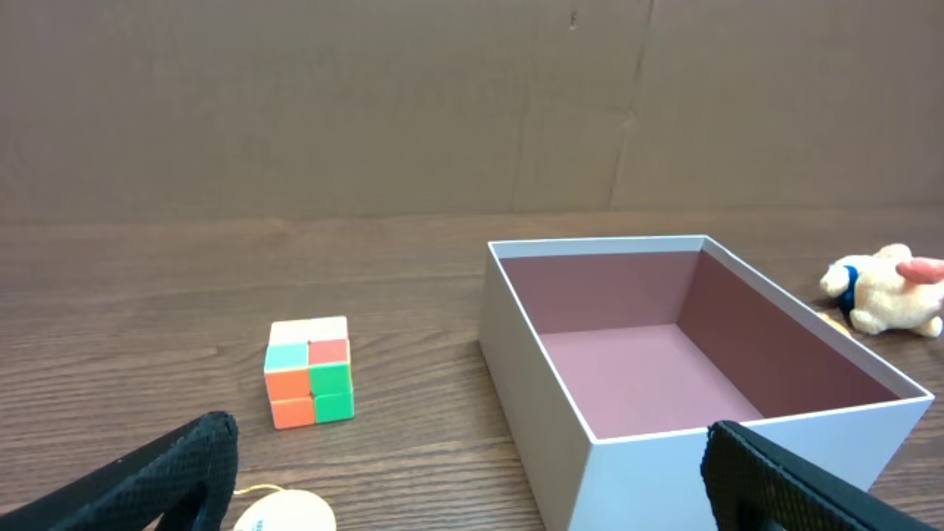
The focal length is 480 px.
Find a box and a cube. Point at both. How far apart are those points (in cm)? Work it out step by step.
Box: at (646, 341), depth ~ 41.6 cm
Cube: at (306, 369), depth ~ 28.4 cm
Gap in the image plane ~ 25.0 cm
Depth gap = 41.6 - 28.4 = 13.2 cm
Total distance = sqrt(gap in the image plane**2 + depth gap**2) = sqrt(25.0**2 + 13.2**2) = 28.3 cm
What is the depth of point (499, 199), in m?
0.64
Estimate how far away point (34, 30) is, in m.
0.44
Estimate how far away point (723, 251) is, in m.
0.38
